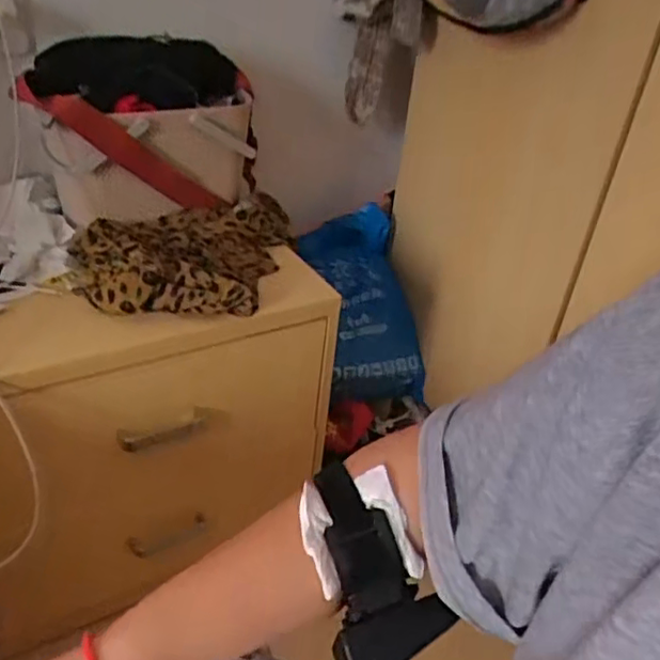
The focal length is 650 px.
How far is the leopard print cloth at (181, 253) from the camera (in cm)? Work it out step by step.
Endpoints: (72, 281), (290, 245)
True size ≈ 28.2 cm
Size in the image = √((290 − 72)² + (281 − 245)²) = 221 px
Depth = focal length × true size / size in the image = 650 × 28.2 / 221 = 82.9 cm
